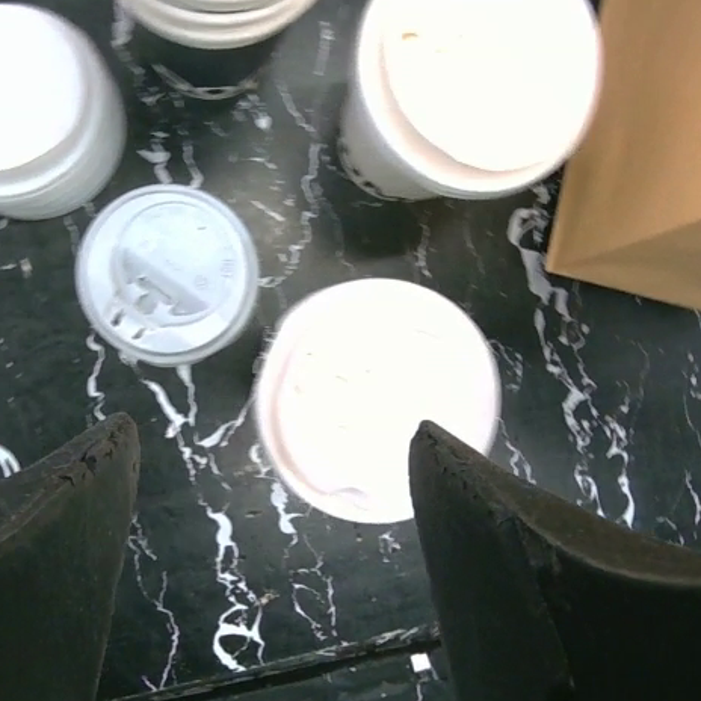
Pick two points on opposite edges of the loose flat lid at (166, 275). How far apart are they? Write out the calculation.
Real size ≈ 8.8 cm
Opposite edges: (74, 275), (257, 275)
Size in pixels = 257 − 74 = 183 px
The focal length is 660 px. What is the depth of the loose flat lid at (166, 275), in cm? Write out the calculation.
Distance = focal length × real size / size in pixels = 660 × 8.8 / 183 = 31.7 cm
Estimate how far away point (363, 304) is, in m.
0.230
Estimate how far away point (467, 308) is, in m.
0.349
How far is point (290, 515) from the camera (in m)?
0.348
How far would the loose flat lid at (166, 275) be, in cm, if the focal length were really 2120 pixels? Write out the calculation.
Distance = focal length × real size / size in pixels = 2120 × 8.8 / 183 = 101.9 cm
